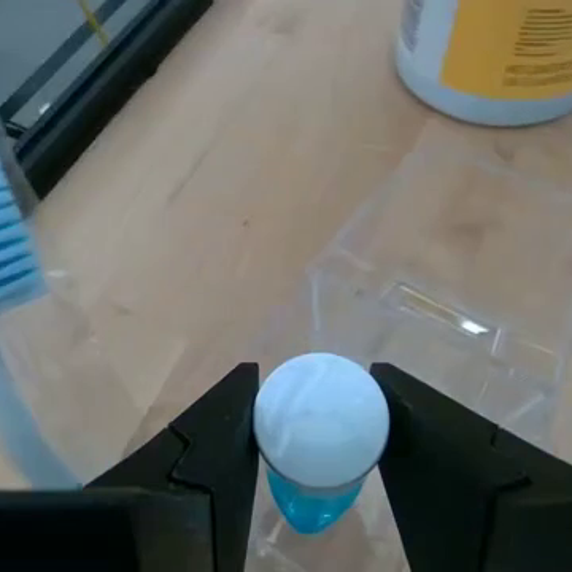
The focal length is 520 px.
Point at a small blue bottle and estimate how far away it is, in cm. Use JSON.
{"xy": [318, 405], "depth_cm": 8.6}
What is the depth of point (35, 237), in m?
0.250
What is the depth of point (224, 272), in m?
0.232
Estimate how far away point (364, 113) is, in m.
0.269
